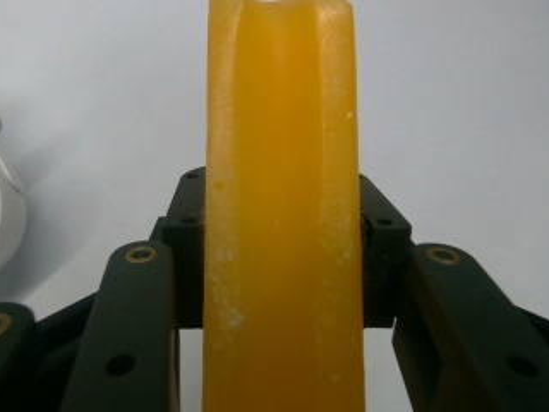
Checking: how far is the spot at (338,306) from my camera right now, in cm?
7.5 centimeters
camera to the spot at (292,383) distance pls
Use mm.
72 millimeters
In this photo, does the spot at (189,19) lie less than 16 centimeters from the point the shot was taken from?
no
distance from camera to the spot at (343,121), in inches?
3.2 inches
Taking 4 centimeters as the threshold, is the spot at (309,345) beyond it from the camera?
yes
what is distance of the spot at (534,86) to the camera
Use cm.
27.8 centimeters
